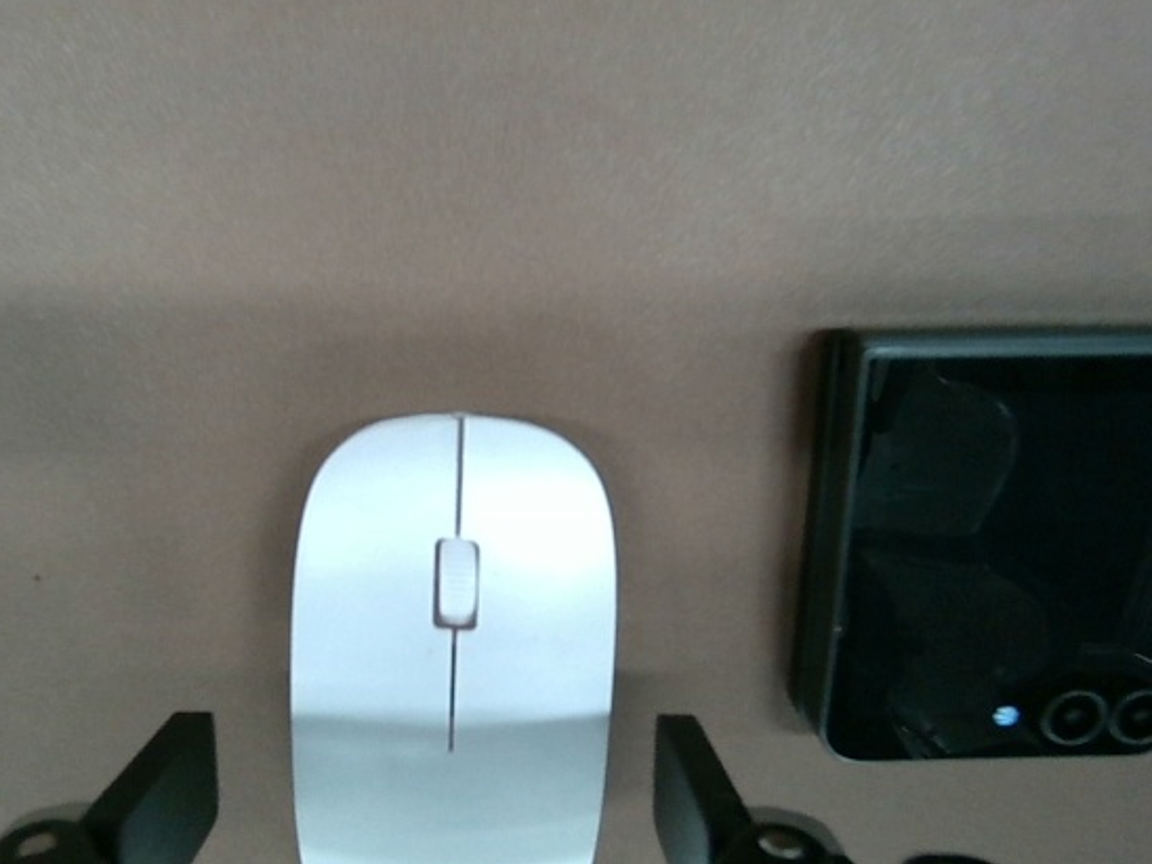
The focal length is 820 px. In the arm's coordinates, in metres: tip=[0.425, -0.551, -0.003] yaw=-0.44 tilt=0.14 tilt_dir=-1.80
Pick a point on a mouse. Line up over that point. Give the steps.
Mouse: at (453, 663)
Spot straight below the gripper: (434, 769)
Offset right in the image ≈ 0.005 m
Offset up in the image ≈ 0.032 m
Image right, in the arm's axes = (cos(yaw), sin(yaw)) = (cos(-0.44), sin(-0.44)) = (0.905, -0.426)
Image up, in the arm's axes = (-sin(yaw), cos(yaw)) = (0.426, 0.905)
Move = offset right × image right + offset up × image up = 0.005 × (0.905, -0.426) + 0.032 × (0.426, 0.905) = (0.018, 0.027) m
New position = tip + move = (0.425, -0.551) + (0.018, 0.027) = (0.443, -0.524) m
Length of the move = √(0.018² + 0.027²) = 0.032 m
Lined up to begin with (within 0.02 m)? 0.032 ≥ 0.02, so no
